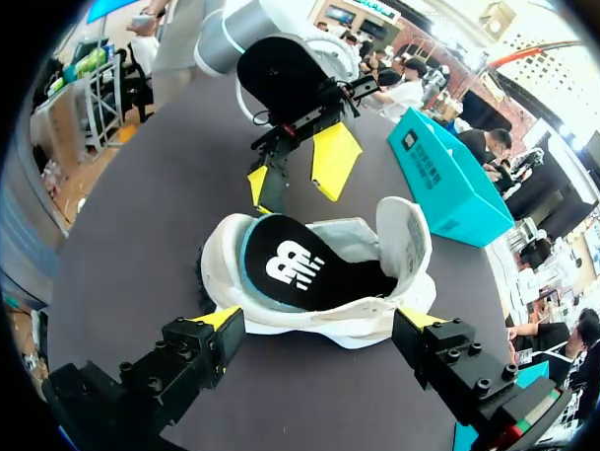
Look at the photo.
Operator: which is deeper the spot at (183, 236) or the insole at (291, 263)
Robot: the spot at (183, 236)
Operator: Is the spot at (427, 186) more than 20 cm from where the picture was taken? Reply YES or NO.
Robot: YES
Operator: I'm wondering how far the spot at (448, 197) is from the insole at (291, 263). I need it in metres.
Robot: ~0.363 m
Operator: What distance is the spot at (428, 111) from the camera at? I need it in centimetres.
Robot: ~408.6 cm
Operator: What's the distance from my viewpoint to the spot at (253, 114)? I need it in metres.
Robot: ~0.429 m
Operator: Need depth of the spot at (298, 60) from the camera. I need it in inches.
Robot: ~5.2 in
